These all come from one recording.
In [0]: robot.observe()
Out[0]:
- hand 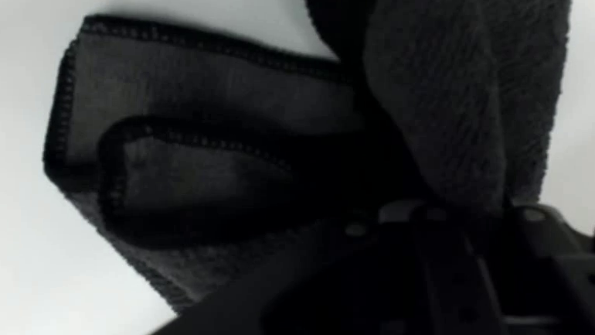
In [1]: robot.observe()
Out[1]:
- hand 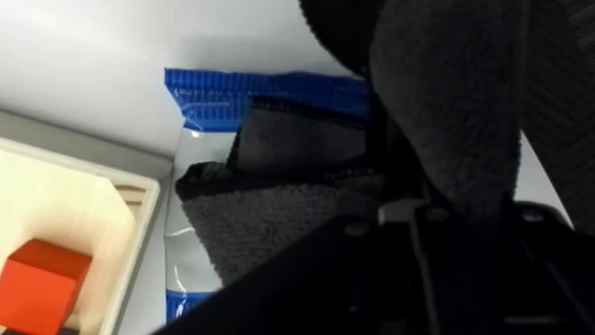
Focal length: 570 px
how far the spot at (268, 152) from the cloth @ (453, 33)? 7.1 cm
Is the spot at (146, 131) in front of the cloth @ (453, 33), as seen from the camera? no
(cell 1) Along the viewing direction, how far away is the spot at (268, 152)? 17.3 cm
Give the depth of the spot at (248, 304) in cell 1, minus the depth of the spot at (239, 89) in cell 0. -7.4 cm
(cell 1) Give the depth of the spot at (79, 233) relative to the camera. 28.5 cm
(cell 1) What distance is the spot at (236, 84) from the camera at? 26.3 cm
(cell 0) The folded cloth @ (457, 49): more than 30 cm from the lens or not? no
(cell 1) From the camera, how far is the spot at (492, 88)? 12.5 cm
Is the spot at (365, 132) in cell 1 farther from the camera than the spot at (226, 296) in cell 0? yes
